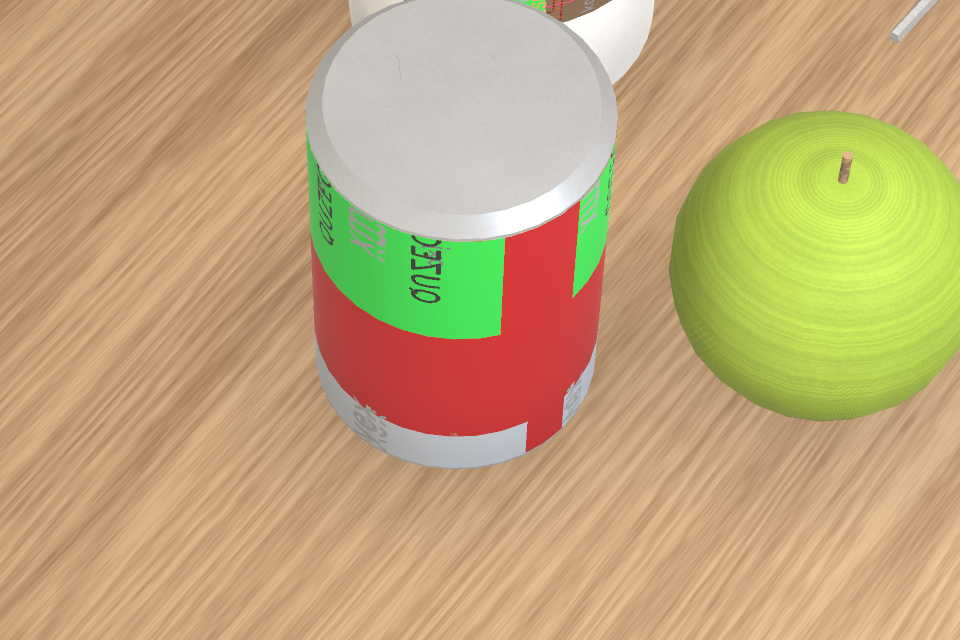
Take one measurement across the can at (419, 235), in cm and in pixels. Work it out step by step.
True size ≈ 7.2 cm
Edges: (310, 235), (606, 235)
Apparent size = 606 − 310 = 296 px
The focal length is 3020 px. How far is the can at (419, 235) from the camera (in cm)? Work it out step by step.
Depth = focal length × true size ÷ apparent size = 3020 × 7.2 ÷ 296 = 73.5 cm
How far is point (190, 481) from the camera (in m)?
0.781
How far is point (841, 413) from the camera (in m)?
0.765
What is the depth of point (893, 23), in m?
0.872
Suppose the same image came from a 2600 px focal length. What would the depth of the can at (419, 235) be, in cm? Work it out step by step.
Depth = focal length × true size ÷ apparent size = 2600 × 7.2 ÷ 296 = 63.2 cm
